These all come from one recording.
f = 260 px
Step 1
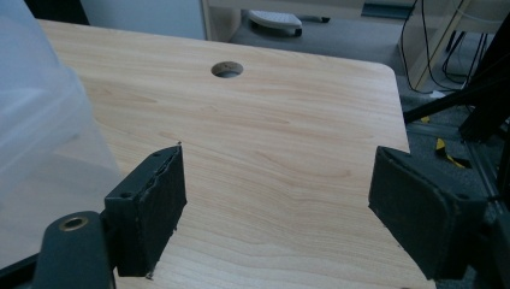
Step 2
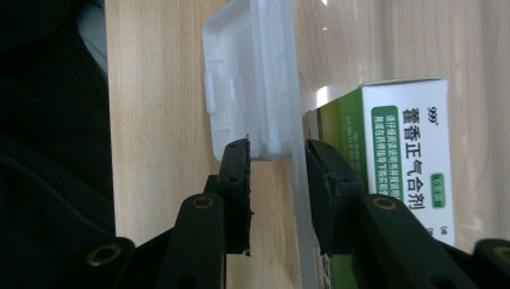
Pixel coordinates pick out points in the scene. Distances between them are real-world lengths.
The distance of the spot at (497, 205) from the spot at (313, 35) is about 0.173 m.
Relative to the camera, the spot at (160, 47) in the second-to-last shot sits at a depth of 0.458 m.
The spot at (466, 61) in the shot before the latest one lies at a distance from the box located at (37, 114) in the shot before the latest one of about 1.946 m.
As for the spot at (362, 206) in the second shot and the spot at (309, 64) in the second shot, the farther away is the spot at (309, 64) in the second shot.
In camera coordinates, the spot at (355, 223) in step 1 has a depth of 0.227 m.
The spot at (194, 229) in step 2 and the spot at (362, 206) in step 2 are 0.043 m apart.
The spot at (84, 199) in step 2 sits 0.227 m from the camera.
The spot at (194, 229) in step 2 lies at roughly 0.060 m from the camera.
